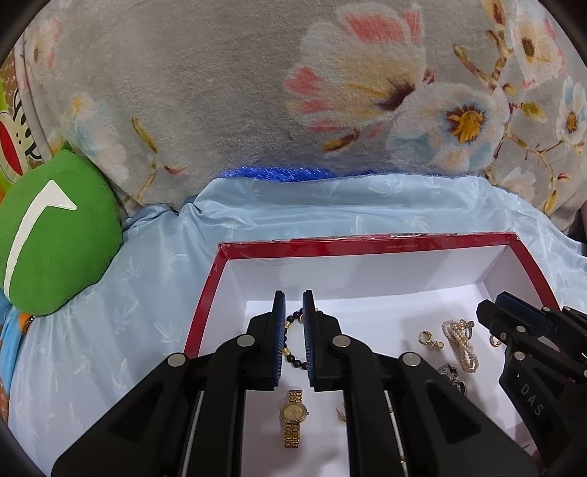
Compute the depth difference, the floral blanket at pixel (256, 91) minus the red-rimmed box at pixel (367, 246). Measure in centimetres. Approximately 5.0 centimetres.
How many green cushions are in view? Just one
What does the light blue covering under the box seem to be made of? It seems to be made of fabric.
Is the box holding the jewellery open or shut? The box is open at the top.
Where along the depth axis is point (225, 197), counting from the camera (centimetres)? Approximately 31.6 centimetres.
